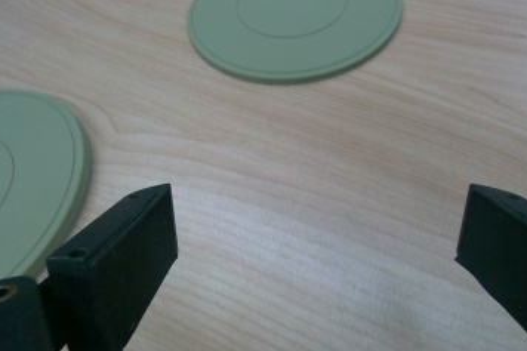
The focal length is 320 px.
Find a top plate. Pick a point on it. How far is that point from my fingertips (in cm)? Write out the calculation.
Where the fingertips would meet: at (315, 194), depth ≈ 11.2 cm
Top plate: at (271, 39), depth ≈ 22.3 cm
Forward = object depth - fingertip depth = 22.3 - 11.2 = 11.1 cm
Right of the fingertips ≈ -2.1 cm
Down from the fingertips ≈ -10.1 cm
Straight-line distance = √(forward² + right² + down²) = √(11.1² + (-2.1)² + (-10.1)²) = 15.2 cm
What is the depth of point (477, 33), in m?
0.214
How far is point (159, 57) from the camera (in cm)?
23.1
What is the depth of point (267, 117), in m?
0.194
